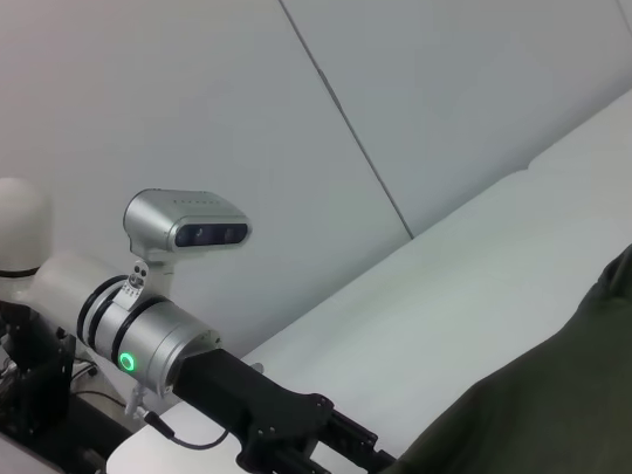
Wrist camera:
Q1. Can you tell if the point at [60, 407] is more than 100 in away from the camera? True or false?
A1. False

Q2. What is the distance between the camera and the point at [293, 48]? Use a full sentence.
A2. From where the picture was taken, the point at [293, 48] is about 80.9 cm away.

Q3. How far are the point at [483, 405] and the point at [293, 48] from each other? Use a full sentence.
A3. The vector from the point at [483, 405] to the point at [293, 48] has a length of 48.0 cm.

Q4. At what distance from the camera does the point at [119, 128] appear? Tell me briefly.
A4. The point at [119, 128] sits 78.1 cm from the camera.

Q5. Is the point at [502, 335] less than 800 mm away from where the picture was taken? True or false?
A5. True

